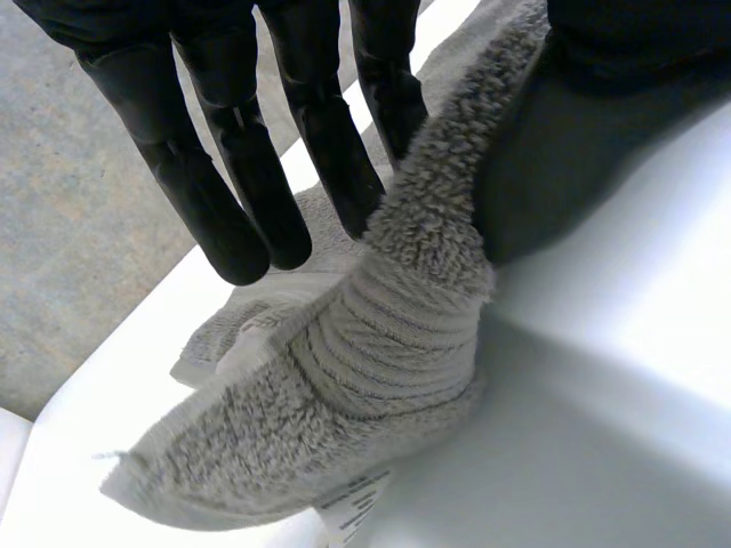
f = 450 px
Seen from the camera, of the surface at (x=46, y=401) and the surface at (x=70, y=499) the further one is the surface at (x=46, y=401).
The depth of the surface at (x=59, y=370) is 61.5 cm.
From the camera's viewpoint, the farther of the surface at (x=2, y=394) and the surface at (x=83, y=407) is the surface at (x=2, y=394).
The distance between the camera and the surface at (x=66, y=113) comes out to 55.8 cm.
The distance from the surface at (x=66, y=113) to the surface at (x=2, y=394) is 37.8 cm.
